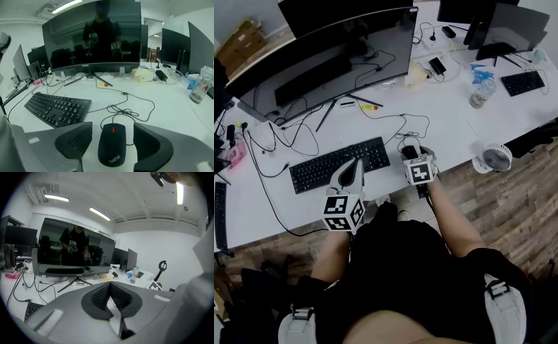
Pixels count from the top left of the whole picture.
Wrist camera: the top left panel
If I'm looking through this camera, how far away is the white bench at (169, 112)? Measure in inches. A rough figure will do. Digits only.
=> 7
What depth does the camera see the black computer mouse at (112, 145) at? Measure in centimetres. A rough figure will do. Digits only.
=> 10
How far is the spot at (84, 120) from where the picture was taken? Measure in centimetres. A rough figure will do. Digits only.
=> 19
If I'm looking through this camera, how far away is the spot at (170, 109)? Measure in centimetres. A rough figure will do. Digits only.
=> 18
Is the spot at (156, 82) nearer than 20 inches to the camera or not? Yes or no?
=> Yes.
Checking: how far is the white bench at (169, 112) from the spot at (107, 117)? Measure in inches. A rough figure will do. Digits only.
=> 9
